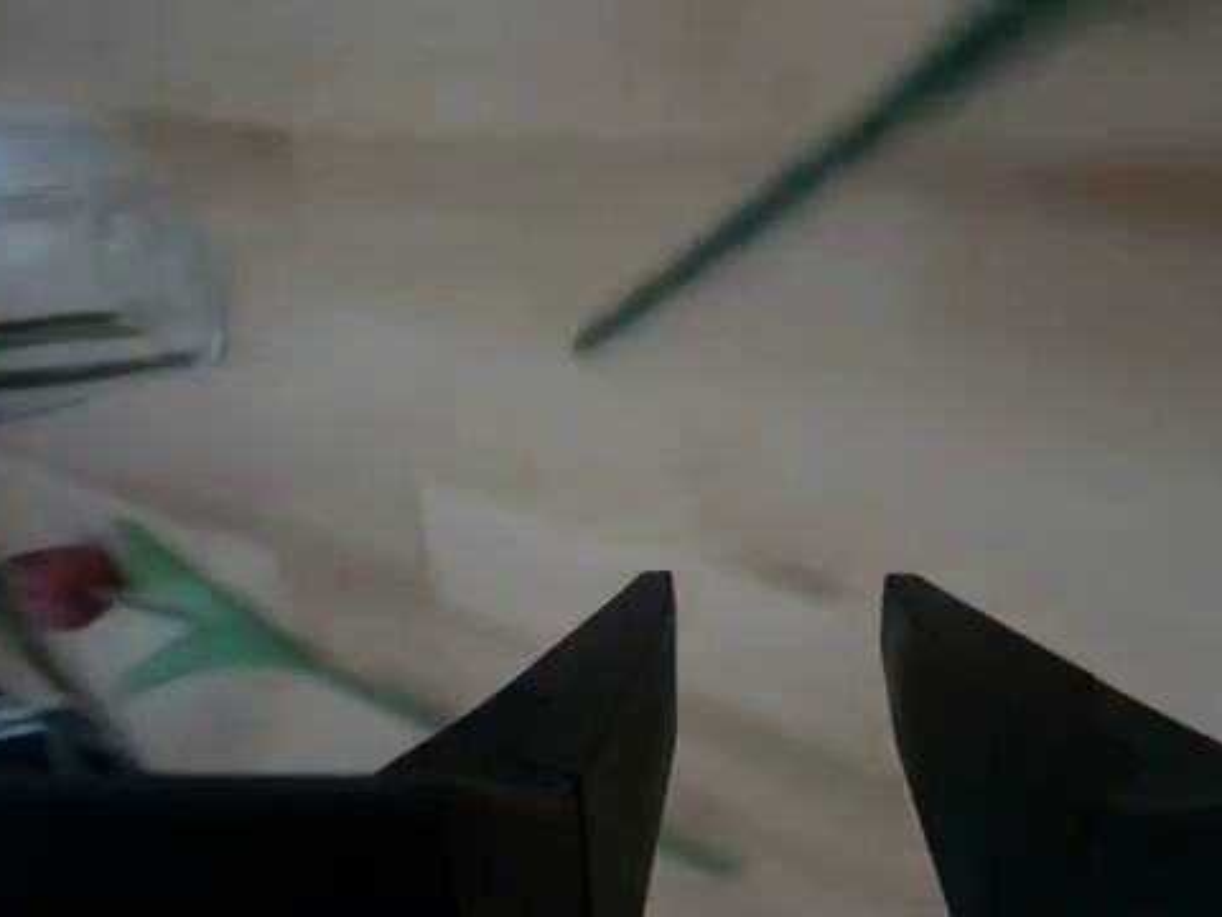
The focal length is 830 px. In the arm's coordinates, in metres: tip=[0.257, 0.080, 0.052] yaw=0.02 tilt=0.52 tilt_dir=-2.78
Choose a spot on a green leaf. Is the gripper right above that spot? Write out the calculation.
Green leaf: pixel (217, 648)
Where the gripper would land: (917, 421)
Error right in the picture: about -0.262 m
Error up in the picture: about -0.161 m
Picture right, in the arm's axes = (cos(yaw), sin(yaw)) = (cos(0.02), sin(0.02)) = (1.000, 0.020)
Picture up, in the arm's axes = (-sin(yaw), cos(yaw)) = (-0.020, 1.000)
Move = error right * picture right + error up * picture up = -0.262 * (1.000, 0.020) + (-0.161) * (-0.020, 1.000) = (-0.259, -0.166) m
Target = tip + move = (0.257, 0.080) + (-0.259, -0.166) = (-0.002, -0.086) m
Distance to move = sqrt((-0.259)^2 + (-0.166)^2) = 0.308 m
Lined up (within 0.02 m)? 0.308 >= 0.02, so no
